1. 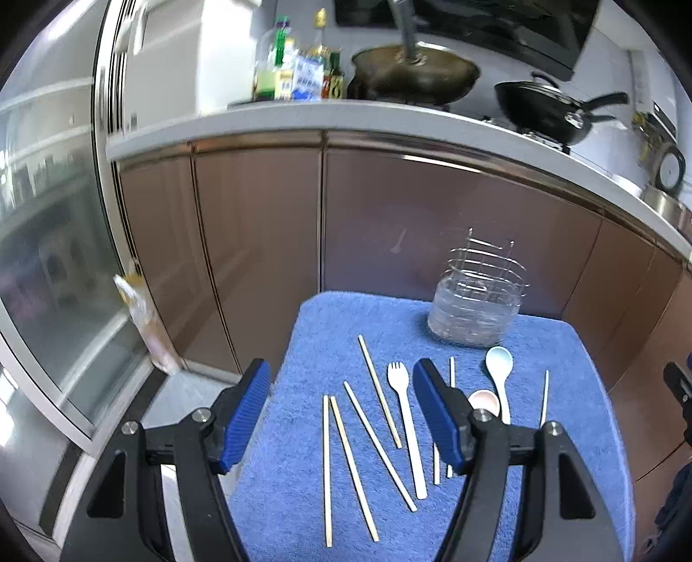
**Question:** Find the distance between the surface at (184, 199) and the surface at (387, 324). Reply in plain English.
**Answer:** The distance separating the surface at (184, 199) and the surface at (387, 324) is roughly 46 centimeters.

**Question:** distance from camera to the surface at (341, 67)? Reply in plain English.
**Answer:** From where the picture was taken, the surface at (341, 67) is about 66 centimeters away.

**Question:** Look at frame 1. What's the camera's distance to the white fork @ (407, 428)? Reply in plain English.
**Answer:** The estimated depth of the white fork @ (407, 428) from the camera is 28 centimeters.

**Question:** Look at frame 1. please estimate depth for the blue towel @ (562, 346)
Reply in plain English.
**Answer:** The blue towel @ (562, 346) sits 38 centimeters from the camera.

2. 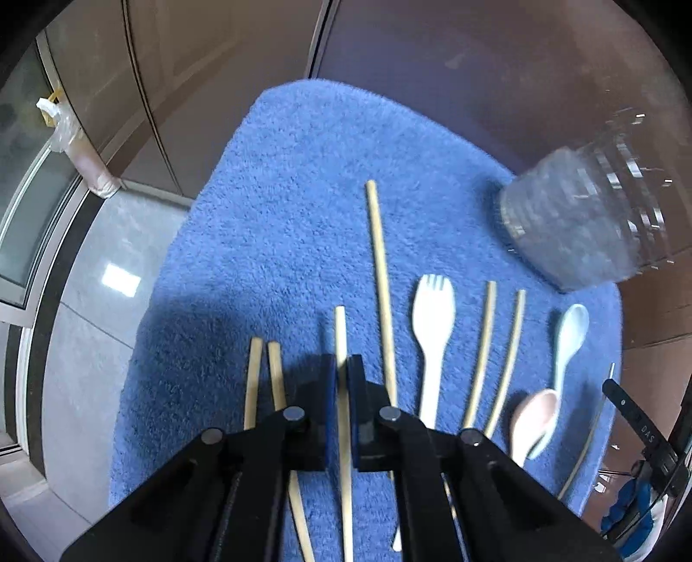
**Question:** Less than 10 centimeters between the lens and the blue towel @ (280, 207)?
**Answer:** No.

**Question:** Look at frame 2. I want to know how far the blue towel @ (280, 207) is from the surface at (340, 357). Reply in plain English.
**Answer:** Measured in 3D, the distance from the blue towel @ (280, 207) to the surface at (340, 357) is 9 centimeters.

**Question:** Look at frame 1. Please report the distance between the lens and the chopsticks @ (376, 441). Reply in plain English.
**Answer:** Measured from the camera, the chopsticks @ (376, 441) are 27 centimeters away.

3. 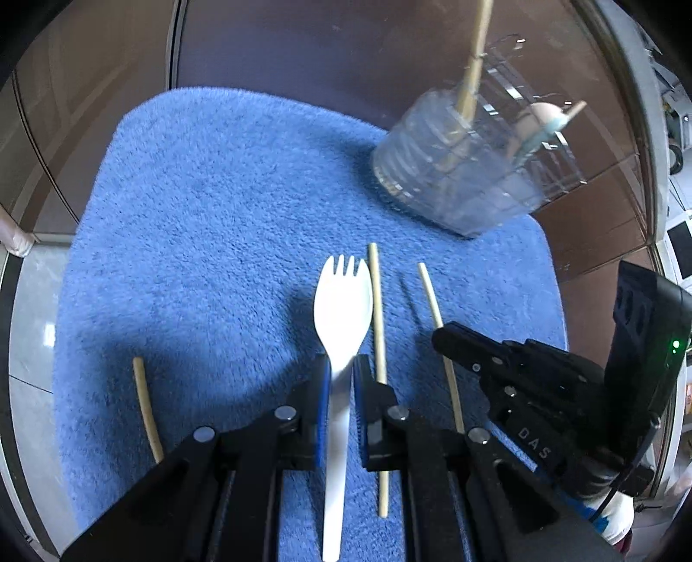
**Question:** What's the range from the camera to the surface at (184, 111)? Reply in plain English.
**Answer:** The camera's distance to the surface at (184, 111) comes out to 15 centimeters.

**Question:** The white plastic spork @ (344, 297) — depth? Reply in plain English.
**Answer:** In camera coordinates, the white plastic spork @ (344, 297) has a depth of 12 centimeters.

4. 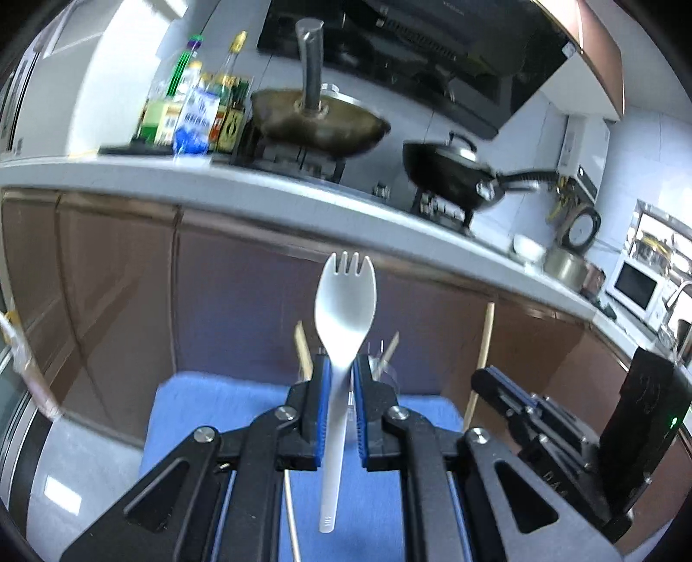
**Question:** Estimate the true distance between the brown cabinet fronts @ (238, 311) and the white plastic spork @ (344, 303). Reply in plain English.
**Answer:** The distance from the brown cabinet fronts @ (238, 311) to the white plastic spork @ (344, 303) is 29 centimeters.

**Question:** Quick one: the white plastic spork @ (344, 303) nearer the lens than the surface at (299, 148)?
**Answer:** Yes.

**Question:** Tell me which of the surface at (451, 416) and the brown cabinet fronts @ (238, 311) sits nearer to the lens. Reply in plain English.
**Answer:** Comparing how far the surface at (451, 416) and the brown cabinet fronts @ (238, 311) are from the camera, the nearer is the brown cabinet fronts @ (238, 311).

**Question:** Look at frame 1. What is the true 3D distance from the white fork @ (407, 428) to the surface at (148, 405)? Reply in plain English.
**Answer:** The Euclidean distance from the white fork @ (407, 428) to the surface at (148, 405) measures 89 centimeters.

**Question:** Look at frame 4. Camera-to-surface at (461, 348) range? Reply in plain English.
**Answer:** The camera's distance to the surface at (461, 348) comes out to 50 centimeters.

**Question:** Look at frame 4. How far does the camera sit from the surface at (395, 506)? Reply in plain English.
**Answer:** Seen from the camera, the surface at (395, 506) lies at a depth of 29 centimeters.

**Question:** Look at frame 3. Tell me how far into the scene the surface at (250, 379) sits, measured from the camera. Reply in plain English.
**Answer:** The surface at (250, 379) sits 13 centimeters from the camera.

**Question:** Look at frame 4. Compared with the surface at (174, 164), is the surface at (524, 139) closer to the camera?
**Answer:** No.

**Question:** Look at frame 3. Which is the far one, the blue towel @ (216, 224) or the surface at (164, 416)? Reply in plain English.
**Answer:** Depth comparison of the blue towel @ (216, 224) and the surface at (164, 416): the farther is the blue towel @ (216, 224).

